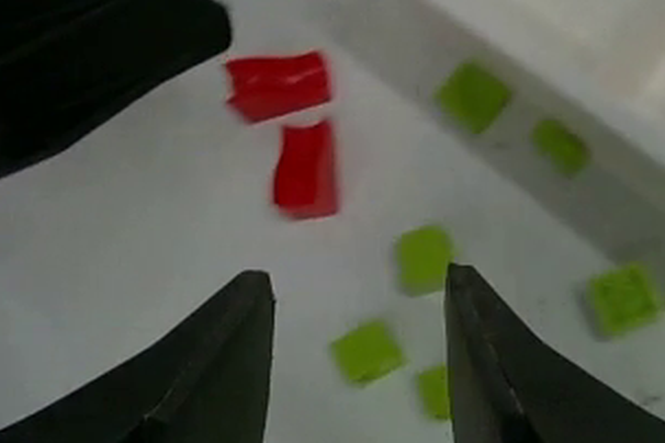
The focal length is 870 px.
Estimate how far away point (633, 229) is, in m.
0.25
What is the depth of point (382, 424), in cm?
25.5
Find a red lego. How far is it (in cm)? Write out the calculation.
Location: (303, 180)
Edge pixels: (300, 128), (307, 217)
Apparent size = sqrt((307 - 300)**2 + (217 - 128)**2) = 89 px
Physical size ~ 3.0 cm
Distance from the camera = focal length * physical size / apparent size = 870 * 3.0 / 89 = 29.3 cm
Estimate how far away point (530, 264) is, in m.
0.26
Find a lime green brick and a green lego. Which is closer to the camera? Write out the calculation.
Lime green brick: at (475, 97), depth ~ 27.0 cm
Green lego: at (626, 301), depth ~ 23.6 cm
Comparison: 23.6 < 27.0
Closer to the camera: green lego
